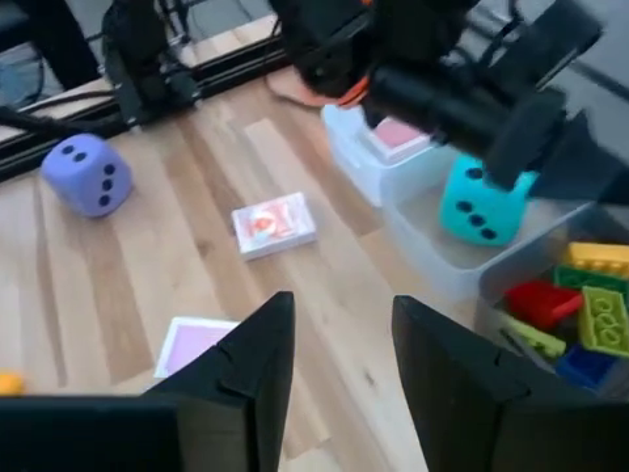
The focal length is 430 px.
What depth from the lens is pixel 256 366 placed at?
0.067 metres

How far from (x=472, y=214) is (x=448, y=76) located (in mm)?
185

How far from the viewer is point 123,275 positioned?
0.513 metres

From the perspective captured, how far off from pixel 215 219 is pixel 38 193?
289 mm

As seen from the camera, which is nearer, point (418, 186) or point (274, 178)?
point (418, 186)

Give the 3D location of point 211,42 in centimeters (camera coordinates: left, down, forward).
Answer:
(19.7, -36.9, 80.7)

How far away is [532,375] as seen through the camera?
6.5cm

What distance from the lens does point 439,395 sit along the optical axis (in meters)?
0.078

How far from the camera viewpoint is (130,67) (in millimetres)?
625

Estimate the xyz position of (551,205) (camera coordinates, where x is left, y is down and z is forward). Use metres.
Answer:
(-0.275, -0.036, 0.500)

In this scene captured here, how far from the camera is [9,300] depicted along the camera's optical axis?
508 millimetres

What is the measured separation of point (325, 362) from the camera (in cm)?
42.8

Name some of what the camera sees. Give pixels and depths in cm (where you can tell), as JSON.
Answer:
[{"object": "teal die", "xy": [481, 202], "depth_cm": 43.0}, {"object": "clear bin", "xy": [435, 268]}]

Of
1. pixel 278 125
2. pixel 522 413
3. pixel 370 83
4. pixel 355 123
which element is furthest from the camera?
pixel 278 125

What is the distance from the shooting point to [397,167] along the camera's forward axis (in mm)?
467

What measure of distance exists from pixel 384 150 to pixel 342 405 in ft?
1.060

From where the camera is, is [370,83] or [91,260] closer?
[370,83]

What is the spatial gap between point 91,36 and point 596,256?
1045mm
